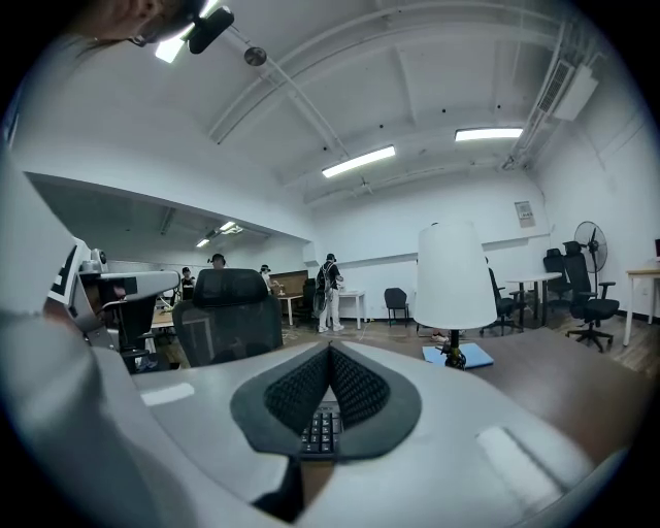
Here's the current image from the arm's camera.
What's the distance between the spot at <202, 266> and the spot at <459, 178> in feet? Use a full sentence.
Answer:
The real-world distance between the spot at <202, 266> and the spot at <459, 178> is approximately 29.7 ft.
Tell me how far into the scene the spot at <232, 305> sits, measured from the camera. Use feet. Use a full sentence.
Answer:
The spot at <232, 305> lies at roughly 2.2 ft from the camera.
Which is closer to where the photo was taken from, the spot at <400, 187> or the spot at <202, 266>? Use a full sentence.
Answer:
From the camera's viewpoint, the closer of the spot at <400, 187> and the spot at <202, 266> is the spot at <400, 187>.
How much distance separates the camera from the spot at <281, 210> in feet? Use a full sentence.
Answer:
The z-distance from the camera to the spot at <281, 210> is 10.6 ft.
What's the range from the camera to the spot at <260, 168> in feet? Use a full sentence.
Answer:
The depth of the spot at <260, 168> is 9.1 ft.
